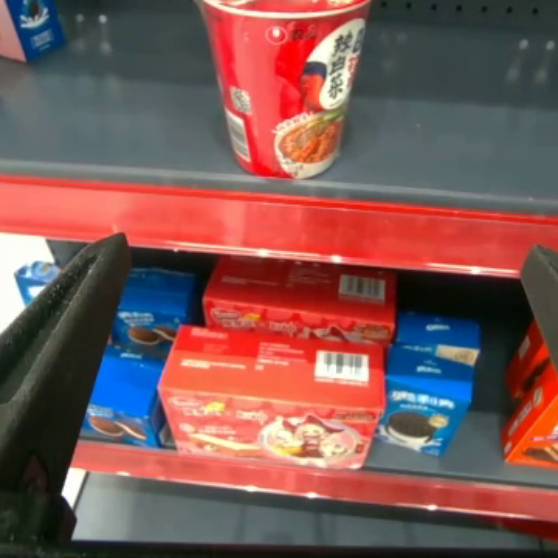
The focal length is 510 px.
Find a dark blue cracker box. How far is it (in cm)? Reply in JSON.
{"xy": [124, 416], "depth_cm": 59.9}
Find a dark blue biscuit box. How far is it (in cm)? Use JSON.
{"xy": [158, 299], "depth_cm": 65.9}
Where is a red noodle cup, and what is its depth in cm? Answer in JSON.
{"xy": [287, 44], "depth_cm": 25.9}
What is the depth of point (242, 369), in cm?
55.0
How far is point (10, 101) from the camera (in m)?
0.390
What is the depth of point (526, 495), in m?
0.629
